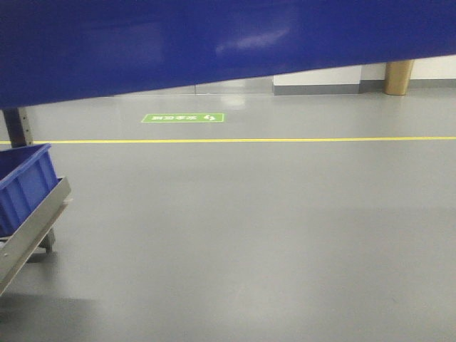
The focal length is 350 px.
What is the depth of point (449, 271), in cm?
136.9
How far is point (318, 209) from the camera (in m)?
1.818
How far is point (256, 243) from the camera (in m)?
1.568
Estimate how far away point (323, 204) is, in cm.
182.2
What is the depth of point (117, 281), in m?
1.361
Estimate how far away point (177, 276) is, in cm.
138.4
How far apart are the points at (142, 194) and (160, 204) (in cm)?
14.6
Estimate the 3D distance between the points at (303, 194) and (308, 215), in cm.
20.3
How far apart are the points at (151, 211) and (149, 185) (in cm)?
28.6
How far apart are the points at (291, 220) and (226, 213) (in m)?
0.337
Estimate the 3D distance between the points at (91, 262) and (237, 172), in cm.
107.6
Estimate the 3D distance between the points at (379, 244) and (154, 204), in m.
1.125
